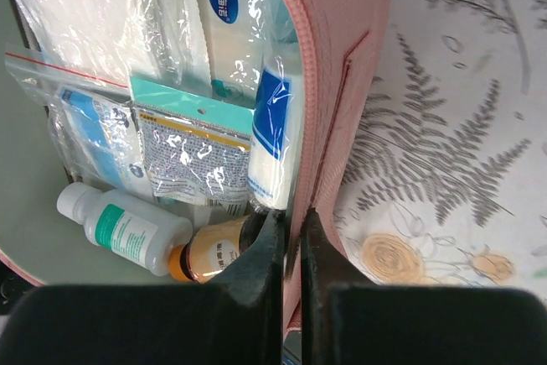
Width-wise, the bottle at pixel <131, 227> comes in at 3.8 centimeters.
